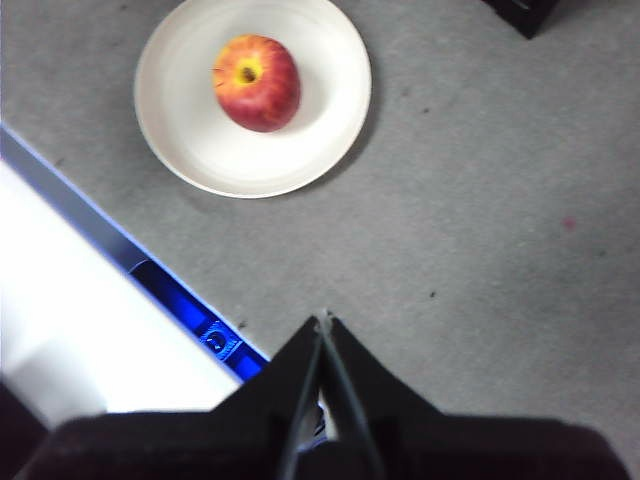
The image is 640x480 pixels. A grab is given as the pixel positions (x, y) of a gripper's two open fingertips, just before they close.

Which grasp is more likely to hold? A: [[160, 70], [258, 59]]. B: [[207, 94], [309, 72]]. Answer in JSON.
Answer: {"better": "B", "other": "finger_hits_object"}

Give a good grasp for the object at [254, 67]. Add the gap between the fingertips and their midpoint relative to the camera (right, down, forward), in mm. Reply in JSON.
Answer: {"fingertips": [[206, 106], [311, 75]], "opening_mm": 90, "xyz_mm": [-56, -122, 373]}

